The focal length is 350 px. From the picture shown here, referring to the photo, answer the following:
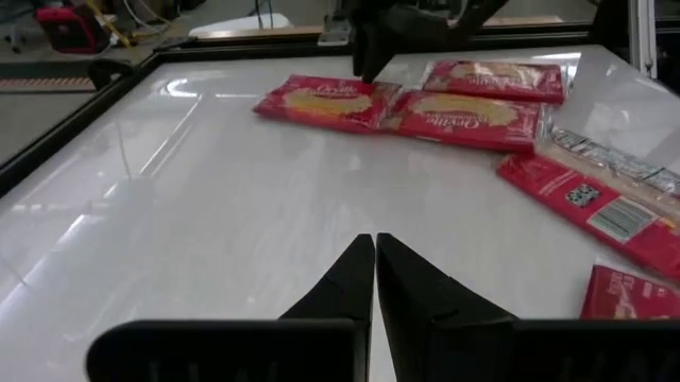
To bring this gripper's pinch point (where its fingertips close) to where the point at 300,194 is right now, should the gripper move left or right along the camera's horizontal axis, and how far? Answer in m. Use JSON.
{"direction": "left", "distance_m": 0.049}

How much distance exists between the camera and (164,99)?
49.1cm

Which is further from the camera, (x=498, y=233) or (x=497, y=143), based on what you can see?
(x=497, y=143)

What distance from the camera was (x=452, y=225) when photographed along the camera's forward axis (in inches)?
10.75

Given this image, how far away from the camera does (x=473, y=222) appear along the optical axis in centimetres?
27.4

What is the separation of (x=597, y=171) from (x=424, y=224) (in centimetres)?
15.4

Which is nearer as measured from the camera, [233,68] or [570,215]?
[570,215]

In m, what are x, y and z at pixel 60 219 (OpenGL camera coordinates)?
(-0.261, -0.023, -0.314)

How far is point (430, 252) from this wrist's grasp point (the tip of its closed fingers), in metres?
0.159

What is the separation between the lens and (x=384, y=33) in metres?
0.374

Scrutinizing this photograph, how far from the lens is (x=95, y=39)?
3.342 metres

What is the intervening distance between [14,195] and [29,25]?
15.565ft

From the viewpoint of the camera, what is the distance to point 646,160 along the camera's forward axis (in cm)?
29.0

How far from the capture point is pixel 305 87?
1.481 ft

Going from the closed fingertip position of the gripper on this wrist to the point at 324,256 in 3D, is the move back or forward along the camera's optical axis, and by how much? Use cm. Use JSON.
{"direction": "forward", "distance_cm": 15.2}

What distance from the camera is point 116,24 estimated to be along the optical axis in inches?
144.81

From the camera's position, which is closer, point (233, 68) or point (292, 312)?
point (292, 312)

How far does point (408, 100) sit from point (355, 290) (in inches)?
14.46

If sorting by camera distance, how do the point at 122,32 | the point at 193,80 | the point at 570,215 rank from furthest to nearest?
the point at 122,32, the point at 193,80, the point at 570,215

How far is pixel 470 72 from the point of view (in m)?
0.446

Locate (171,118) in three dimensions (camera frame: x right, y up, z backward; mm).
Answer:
(-223, 100, -447)

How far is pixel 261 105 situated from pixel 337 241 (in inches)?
9.28

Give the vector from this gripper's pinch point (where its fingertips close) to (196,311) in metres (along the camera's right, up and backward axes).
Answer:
(-0.110, -0.061, -0.124)

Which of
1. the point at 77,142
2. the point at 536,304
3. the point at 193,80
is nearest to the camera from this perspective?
the point at 536,304

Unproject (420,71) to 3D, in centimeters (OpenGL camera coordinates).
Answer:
(11.2, 17.7, -49.4)

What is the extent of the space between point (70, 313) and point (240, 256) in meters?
0.121

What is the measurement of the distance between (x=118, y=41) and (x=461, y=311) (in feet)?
14.424
